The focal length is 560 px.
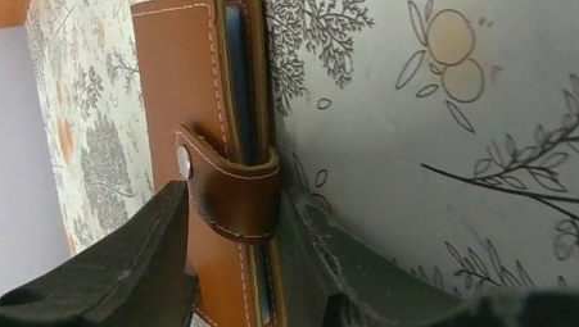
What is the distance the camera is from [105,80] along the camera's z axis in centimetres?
30.5

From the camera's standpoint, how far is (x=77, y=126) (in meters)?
0.42

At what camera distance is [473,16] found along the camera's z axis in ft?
0.30

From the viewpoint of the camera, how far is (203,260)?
180 millimetres

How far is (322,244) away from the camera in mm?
100

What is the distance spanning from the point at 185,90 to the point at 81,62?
226mm

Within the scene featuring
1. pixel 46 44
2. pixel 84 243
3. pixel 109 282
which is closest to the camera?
pixel 109 282

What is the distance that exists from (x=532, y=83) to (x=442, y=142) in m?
0.02

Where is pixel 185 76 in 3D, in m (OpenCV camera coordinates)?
(-0.030, -0.026, 0.159)

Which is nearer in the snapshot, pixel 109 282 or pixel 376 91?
pixel 109 282

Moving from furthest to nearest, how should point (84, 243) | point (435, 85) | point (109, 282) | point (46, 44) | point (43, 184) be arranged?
1. point (43, 184)
2. point (84, 243)
3. point (46, 44)
4. point (435, 85)
5. point (109, 282)

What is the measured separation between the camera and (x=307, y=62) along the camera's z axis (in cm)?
13.4

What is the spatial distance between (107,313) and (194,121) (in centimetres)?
10.3

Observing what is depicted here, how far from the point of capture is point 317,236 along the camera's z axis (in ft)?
0.34

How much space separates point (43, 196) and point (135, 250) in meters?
0.60

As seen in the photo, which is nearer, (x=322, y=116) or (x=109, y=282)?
(x=109, y=282)

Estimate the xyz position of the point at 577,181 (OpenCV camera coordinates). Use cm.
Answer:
(4.1, 0.2, 8.4)

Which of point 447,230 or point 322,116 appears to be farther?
point 322,116

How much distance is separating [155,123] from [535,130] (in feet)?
0.44

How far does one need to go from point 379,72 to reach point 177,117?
80 mm

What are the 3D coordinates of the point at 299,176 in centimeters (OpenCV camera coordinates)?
(0.2, 0.3, 14.9)

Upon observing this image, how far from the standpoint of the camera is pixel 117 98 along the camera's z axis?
291 mm

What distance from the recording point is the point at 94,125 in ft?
1.17
